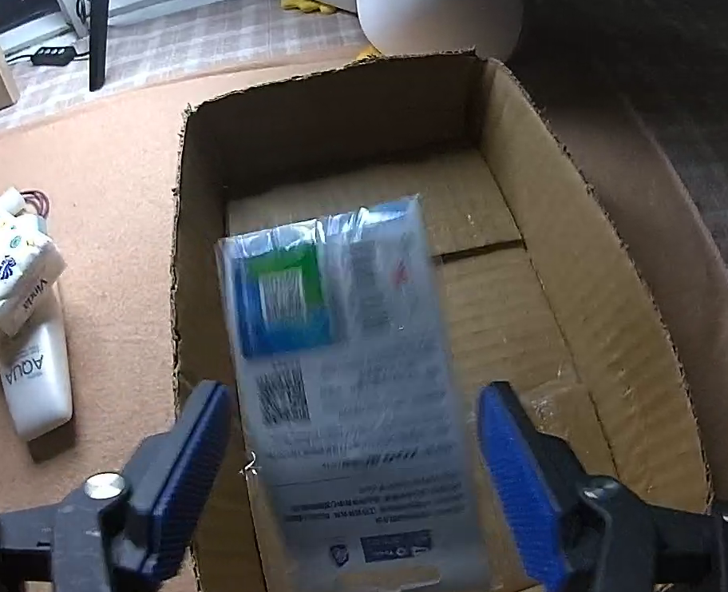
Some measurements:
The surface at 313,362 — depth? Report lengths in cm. approx. 11.7 cm
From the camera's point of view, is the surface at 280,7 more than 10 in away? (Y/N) Y
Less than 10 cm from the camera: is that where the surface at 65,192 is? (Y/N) N
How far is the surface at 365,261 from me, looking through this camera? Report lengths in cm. approx. 12.3 cm
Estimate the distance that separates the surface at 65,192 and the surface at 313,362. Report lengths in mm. approx. 285 mm
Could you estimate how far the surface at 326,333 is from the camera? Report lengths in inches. approx. 4.7 in
